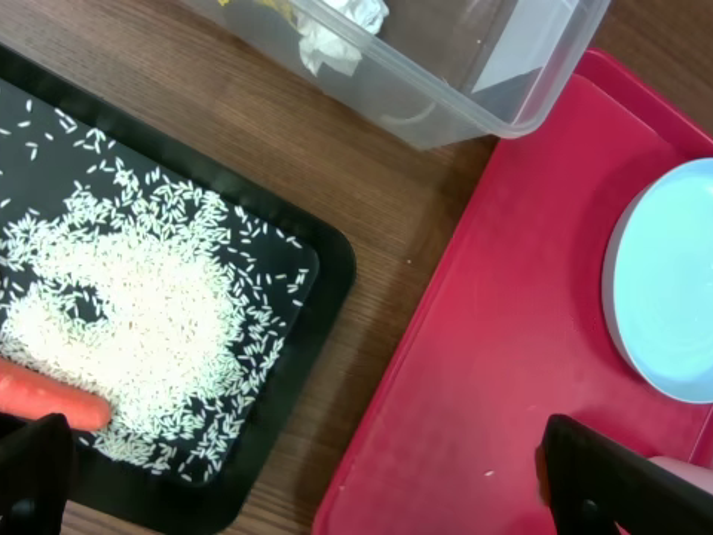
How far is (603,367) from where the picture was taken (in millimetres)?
384

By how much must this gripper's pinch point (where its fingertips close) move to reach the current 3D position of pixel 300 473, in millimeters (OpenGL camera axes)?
(-26, -100, -215)

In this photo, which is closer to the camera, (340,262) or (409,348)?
(340,262)

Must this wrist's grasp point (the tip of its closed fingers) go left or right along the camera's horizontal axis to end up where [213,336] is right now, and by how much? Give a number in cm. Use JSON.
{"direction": "left", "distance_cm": 7.7}

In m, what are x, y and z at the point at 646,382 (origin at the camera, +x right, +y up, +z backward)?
(0.227, -0.091, -0.399)

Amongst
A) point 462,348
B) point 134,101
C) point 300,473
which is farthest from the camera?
point 462,348

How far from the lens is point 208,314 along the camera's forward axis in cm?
28.3

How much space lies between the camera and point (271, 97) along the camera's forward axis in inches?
11.57

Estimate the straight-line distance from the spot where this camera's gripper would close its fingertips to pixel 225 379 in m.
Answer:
0.209

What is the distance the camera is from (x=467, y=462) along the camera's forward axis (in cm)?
34.8

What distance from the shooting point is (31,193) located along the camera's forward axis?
0.248 meters

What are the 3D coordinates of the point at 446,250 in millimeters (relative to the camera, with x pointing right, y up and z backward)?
(60, 12, -335)

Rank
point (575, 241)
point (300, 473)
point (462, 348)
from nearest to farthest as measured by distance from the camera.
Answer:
1. point (300, 473)
2. point (462, 348)
3. point (575, 241)

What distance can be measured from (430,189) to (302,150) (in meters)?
0.091

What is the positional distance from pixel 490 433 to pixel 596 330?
0.374ft

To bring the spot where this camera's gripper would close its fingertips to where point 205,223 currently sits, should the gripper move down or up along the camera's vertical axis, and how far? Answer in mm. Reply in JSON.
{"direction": "up", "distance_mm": 60}

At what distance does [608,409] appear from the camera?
38.7 cm

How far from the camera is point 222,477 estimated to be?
288 mm

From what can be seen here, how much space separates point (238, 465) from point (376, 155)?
21.4cm

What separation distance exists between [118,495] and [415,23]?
1.131ft

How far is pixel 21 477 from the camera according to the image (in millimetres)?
73

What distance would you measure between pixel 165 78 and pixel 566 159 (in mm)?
282

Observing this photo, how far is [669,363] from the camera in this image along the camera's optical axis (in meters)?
0.400

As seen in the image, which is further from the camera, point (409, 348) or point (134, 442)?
point (409, 348)

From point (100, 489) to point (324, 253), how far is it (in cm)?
18.8

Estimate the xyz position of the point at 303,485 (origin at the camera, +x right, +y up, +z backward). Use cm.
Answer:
(-3.5, -14.2, -31.0)
